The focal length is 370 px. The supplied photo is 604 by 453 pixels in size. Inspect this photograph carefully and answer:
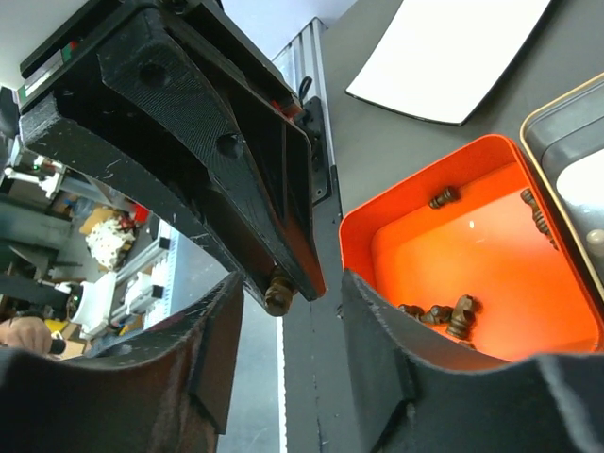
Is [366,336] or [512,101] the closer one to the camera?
[366,336]

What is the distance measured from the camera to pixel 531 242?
0.998 ft

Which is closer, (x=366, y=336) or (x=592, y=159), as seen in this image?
(x=366, y=336)

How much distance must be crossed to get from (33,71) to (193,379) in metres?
0.112

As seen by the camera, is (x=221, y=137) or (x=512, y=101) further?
(x=512, y=101)

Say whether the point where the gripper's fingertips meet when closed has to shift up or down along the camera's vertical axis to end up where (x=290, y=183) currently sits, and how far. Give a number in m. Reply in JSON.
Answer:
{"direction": "up", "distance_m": 0.042}

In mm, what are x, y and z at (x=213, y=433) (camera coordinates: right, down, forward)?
(-23, 54, 97)

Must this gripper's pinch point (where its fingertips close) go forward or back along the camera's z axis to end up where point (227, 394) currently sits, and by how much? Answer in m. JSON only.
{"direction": "back", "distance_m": 0.034}

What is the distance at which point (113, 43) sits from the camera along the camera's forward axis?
0.103 m

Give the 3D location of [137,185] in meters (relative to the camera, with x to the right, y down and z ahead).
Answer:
(-0.061, -0.016, 0.137)

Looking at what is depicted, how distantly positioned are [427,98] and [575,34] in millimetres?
139

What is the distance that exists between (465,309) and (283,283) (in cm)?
21.8

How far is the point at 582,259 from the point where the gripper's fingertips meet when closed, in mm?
215

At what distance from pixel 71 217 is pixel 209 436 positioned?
5.666m

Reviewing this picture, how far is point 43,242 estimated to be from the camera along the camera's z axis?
464.2 cm

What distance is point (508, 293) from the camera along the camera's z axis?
1.004 ft

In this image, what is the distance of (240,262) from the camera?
158mm

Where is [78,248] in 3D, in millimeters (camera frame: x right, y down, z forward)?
(-2846, 243, 4678)

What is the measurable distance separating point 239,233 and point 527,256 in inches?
10.07

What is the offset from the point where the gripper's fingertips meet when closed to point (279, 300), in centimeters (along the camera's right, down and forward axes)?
(-0.5, 0.9, 0.5)

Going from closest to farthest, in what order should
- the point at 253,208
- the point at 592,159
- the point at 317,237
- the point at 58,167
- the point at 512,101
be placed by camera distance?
the point at 253,208
the point at 592,159
the point at 512,101
the point at 317,237
the point at 58,167

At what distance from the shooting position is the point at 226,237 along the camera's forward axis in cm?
15.6

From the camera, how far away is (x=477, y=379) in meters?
0.043

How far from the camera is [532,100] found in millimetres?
342

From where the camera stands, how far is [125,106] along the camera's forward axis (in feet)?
0.421

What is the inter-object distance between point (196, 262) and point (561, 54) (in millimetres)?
646

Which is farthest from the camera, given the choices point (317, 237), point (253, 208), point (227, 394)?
point (317, 237)
